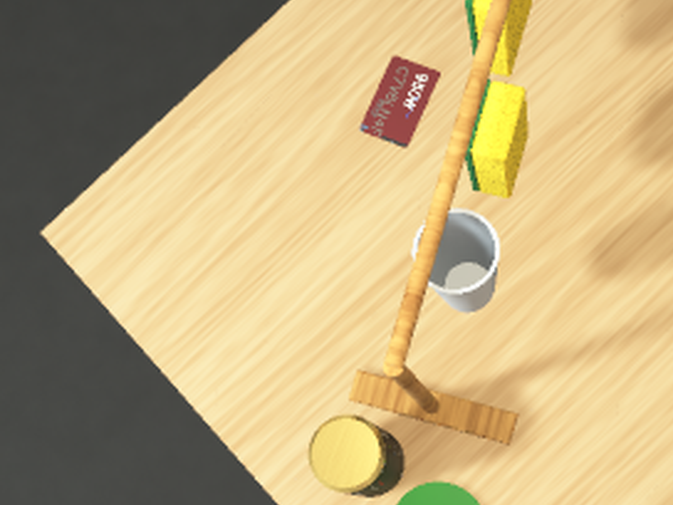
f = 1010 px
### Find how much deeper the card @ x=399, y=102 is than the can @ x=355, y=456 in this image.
209 mm

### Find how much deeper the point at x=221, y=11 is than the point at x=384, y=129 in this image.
1153 mm

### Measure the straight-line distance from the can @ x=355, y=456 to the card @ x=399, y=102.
384 mm

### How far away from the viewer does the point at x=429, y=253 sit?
729 mm

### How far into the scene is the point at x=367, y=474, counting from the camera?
825 mm

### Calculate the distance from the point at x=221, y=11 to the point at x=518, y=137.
1482 mm

